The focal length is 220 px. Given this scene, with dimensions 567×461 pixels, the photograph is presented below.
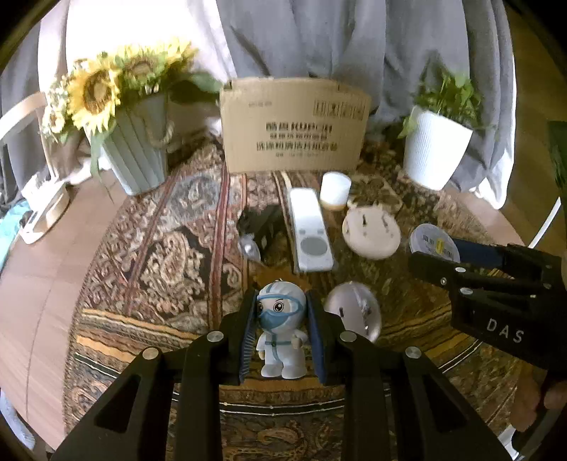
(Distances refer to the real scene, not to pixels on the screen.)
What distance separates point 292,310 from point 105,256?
0.899 feet

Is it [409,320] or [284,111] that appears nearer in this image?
[409,320]

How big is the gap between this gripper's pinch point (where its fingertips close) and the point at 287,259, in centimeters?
10.6

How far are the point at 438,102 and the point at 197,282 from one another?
1.531 ft

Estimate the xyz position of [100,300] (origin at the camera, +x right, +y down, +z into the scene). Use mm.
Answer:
(-209, 69, 181)

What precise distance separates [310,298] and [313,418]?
0.11 meters

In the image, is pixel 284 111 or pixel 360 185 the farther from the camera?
pixel 360 185

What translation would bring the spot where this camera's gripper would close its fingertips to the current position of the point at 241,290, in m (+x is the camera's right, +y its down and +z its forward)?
(-0.038, 0.014, 0.076)

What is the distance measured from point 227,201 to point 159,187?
0.481ft

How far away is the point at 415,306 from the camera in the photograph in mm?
192

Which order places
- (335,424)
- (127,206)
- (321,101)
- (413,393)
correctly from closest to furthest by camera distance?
(413,393) < (335,424) < (321,101) < (127,206)

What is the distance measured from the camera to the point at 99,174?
1.316 feet

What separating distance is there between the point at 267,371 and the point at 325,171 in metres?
0.34

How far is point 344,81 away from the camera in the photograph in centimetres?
34.2

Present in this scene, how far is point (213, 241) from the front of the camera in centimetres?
24.9

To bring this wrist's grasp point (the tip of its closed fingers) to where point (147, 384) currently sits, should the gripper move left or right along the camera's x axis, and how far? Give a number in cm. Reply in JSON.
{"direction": "left", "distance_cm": 4.0}

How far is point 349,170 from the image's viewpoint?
0.37 m

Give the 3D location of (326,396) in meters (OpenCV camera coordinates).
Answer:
(0.036, 0.123, 0.138)

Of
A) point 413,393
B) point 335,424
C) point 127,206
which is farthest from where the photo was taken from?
point 127,206

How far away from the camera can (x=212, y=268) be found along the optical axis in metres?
0.22

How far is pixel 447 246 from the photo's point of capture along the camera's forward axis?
0.472 ft

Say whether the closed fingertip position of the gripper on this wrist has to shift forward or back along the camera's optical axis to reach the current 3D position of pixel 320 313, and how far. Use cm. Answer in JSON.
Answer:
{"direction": "back", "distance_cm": 3.8}

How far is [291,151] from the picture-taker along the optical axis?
0.33 m

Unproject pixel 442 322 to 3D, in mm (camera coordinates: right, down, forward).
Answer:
(173, 88, 175)

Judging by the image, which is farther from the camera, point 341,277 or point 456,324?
point 341,277

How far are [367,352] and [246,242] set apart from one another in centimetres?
17.1

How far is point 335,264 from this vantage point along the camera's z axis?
23.1 cm
